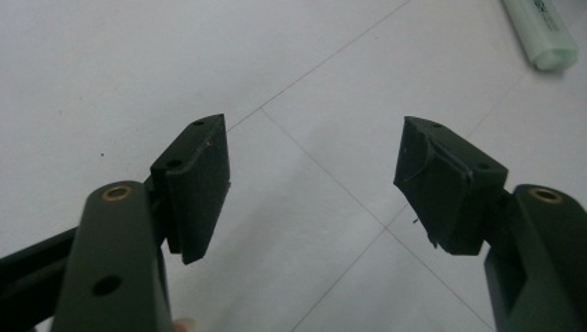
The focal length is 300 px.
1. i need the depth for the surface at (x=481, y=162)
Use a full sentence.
The scene depth at the surface at (x=481, y=162) is 77 millimetres.
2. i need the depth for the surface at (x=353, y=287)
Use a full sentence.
The scene depth at the surface at (x=353, y=287) is 134 millimetres.
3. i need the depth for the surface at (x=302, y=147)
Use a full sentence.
The scene depth at the surface at (x=302, y=147) is 161 millimetres.
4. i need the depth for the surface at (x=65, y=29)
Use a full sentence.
The scene depth at the surface at (x=65, y=29) is 184 millimetres.
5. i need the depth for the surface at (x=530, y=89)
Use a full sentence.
The scene depth at the surface at (x=530, y=89) is 187 millimetres.
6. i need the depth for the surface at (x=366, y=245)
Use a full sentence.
The scene depth at the surface at (x=366, y=245) is 142 millimetres.
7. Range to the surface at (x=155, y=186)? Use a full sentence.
The distance from the camera to the surface at (x=155, y=186) comes out to 79 millimetres.
